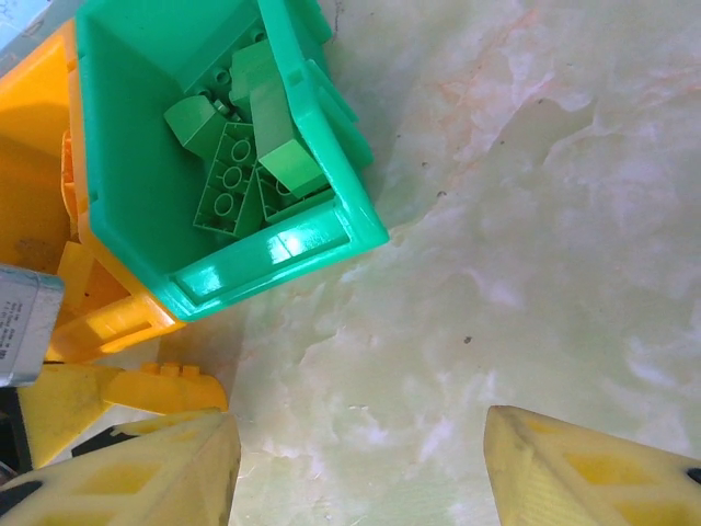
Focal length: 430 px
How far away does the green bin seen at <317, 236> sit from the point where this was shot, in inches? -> It's roughly 7.2 in from the lens.
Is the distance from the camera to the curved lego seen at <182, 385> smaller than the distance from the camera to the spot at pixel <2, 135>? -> yep
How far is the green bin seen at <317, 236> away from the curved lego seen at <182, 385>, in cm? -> I get 11.6 cm.
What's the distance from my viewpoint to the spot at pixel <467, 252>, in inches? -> Roughly 8.0 in from the viewpoint.
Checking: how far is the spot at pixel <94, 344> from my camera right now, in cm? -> It's about 23.7 cm away.
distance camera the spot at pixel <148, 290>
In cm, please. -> About 21.2 cm from the camera.
